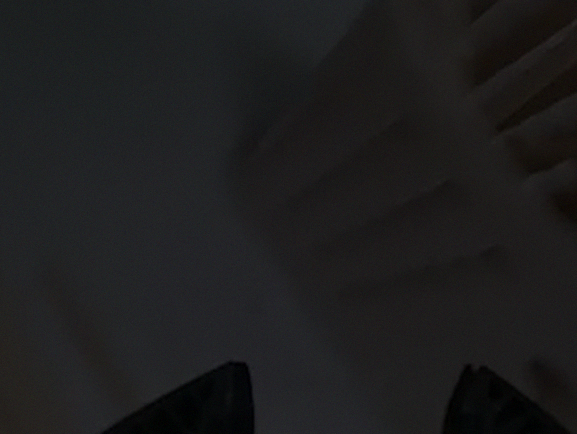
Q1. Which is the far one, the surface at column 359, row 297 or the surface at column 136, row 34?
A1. The surface at column 136, row 34

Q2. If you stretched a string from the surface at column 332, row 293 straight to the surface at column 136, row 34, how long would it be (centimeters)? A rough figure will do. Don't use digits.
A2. Eleven centimetres

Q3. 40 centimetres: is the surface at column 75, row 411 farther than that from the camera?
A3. No

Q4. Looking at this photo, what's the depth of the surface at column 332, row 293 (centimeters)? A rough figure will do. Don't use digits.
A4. Twenty-nine centimetres

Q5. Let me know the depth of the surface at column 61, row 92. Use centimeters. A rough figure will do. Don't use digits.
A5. Thirty centimetres

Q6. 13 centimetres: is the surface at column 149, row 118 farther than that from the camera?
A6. Yes

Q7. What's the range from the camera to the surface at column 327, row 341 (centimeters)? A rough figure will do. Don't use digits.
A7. Thirty-one centimetres

